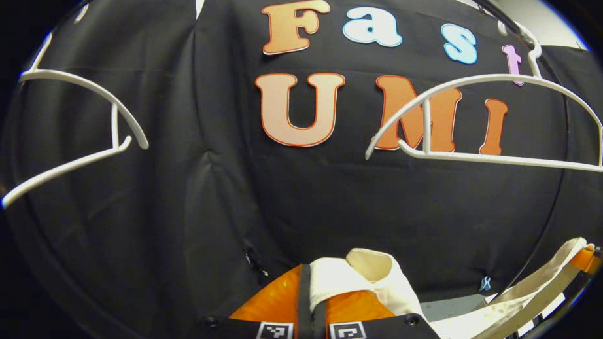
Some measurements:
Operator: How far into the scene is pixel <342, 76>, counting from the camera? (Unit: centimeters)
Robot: 67.6 centimeters
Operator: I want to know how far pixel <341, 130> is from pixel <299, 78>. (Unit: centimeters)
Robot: 27.3 centimeters
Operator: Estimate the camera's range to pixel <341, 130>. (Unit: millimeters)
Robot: 744 millimeters
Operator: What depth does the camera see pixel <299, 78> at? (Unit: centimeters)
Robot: 71.2 centimeters
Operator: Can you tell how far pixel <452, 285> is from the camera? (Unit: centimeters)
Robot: 84.9 centimeters
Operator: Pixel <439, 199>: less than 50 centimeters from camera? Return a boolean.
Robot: false
